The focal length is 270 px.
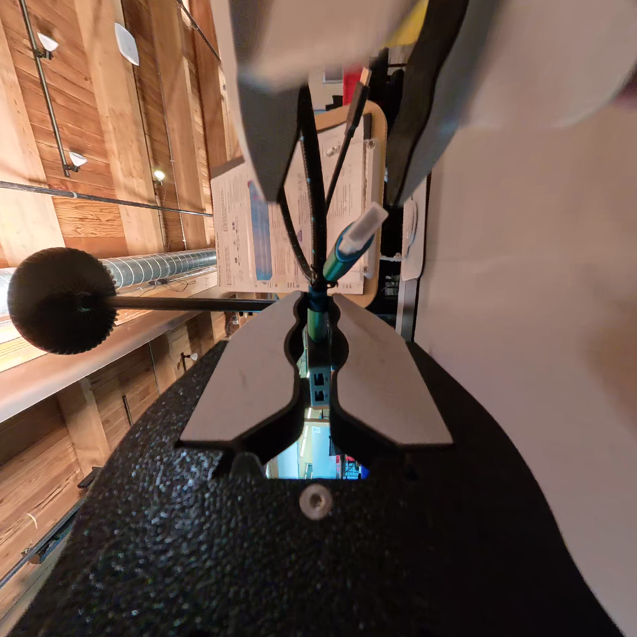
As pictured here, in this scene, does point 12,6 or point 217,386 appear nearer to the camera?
point 217,386

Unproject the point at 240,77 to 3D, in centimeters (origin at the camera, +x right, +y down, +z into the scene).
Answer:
(-1.8, -5.7, 6.3)

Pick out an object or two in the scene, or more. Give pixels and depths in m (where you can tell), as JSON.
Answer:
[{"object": "free green plug", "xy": [351, 246], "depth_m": 0.096}, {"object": "braided black cable", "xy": [312, 193]}, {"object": "document stand", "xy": [300, 220]}, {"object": "switch", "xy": [319, 377], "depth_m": 0.140}]

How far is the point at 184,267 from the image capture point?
3.100 meters

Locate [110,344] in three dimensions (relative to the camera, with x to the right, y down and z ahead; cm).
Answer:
(-155.1, 19.2, 199.1)

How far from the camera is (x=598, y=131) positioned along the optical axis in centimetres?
15.3

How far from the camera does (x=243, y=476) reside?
0.181 ft

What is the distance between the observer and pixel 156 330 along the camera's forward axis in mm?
2532

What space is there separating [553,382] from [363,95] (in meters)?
0.257

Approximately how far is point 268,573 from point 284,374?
1.78 inches

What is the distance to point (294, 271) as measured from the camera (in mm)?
551

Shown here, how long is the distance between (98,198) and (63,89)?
1.244m

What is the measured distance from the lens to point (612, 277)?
14.4 centimetres

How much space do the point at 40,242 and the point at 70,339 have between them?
1.783 meters

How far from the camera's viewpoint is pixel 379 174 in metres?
0.427

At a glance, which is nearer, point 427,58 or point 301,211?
point 427,58

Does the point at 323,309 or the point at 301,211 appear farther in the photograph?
the point at 301,211

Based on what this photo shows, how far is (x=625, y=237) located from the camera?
0.138m
